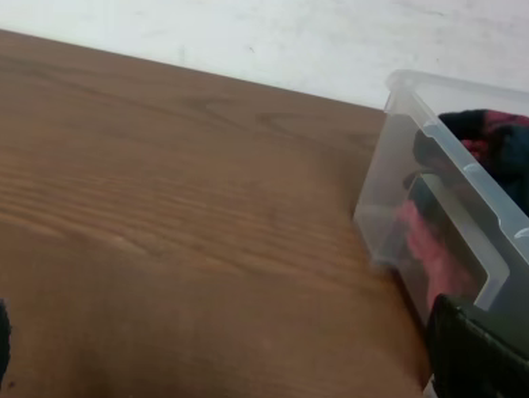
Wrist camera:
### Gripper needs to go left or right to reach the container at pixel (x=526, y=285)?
right

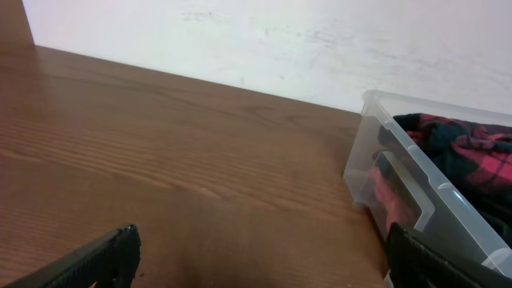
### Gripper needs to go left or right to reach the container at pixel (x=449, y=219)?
right

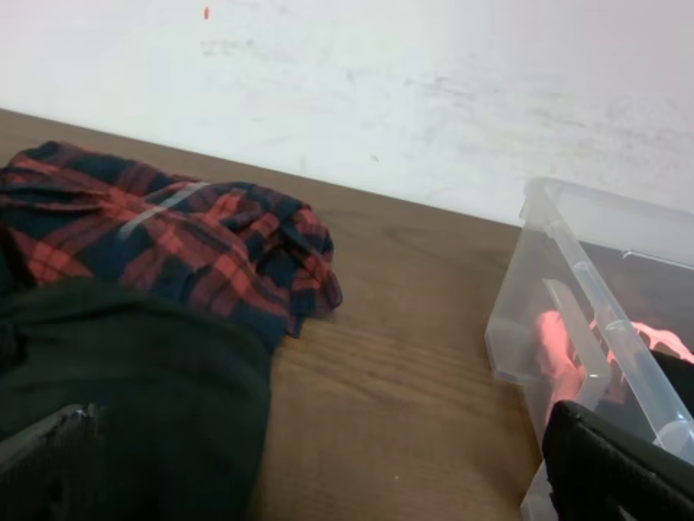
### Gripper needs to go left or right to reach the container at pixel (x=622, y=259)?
right

